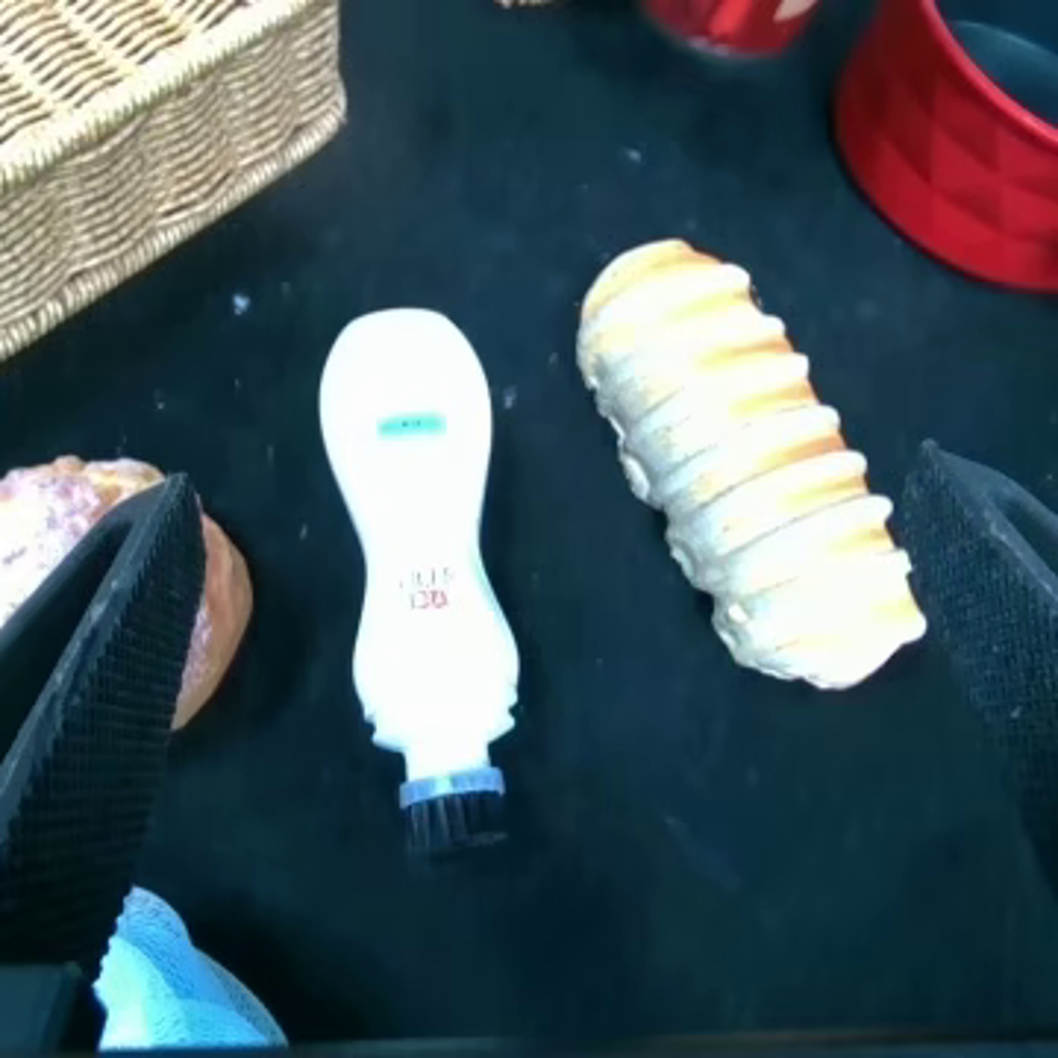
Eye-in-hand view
Seen from the reverse side of a transparent slide of this photo, which side of the white brush bottle at (407, 409) is the long striped bread roll at (739, 456) on: left or right?
left
From the camera's viewpoint, would 'go left of the long striped bread roll at (739, 456)' be a good hint for finding the white brush bottle at (407, 409)?
yes
